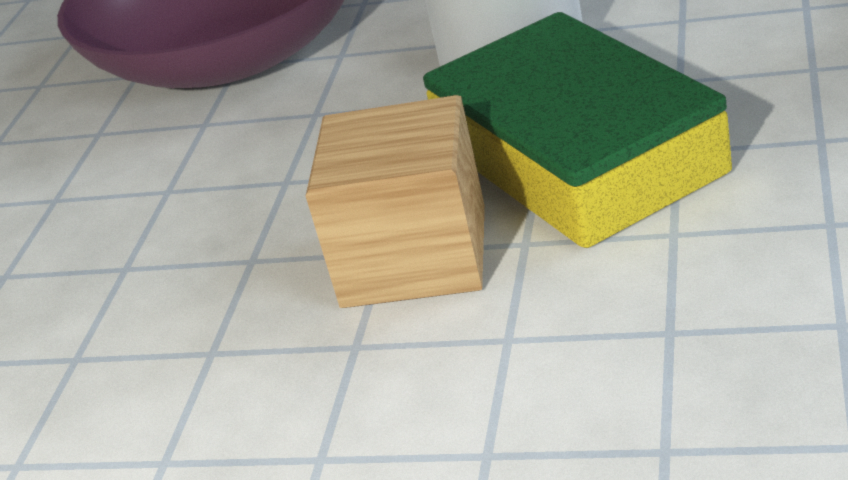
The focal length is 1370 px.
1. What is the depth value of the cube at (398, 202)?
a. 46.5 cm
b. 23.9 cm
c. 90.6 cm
a. 46.5 cm
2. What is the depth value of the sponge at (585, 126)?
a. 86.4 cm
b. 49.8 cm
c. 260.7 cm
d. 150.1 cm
b. 49.8 cm
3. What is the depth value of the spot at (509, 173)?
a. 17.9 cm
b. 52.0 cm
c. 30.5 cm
b. 52.0 cm
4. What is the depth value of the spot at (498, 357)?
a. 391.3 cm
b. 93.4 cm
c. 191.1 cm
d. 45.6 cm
d. 45.6 cm
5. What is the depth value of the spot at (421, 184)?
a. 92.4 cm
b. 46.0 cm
b. 46.0 cm
